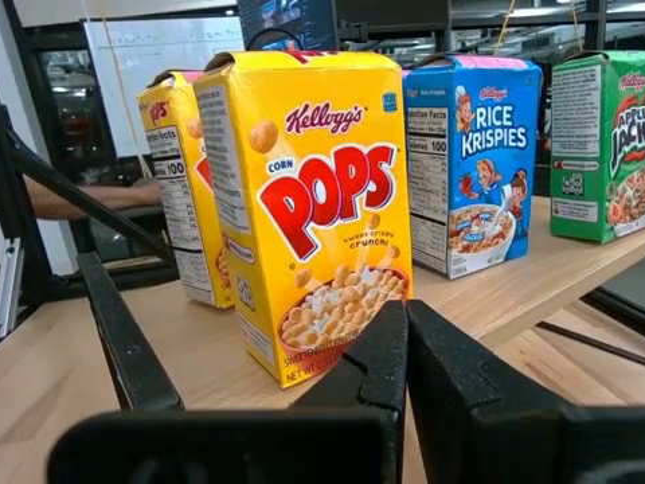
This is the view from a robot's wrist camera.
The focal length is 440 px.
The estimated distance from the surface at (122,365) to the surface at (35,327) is 601 mm.
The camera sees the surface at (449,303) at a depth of 234 mm.
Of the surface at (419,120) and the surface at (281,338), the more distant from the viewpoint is the surface at (419,120).
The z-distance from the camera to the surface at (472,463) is 56 mm.
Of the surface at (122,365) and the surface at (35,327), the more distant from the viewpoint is the surface at (35,327).
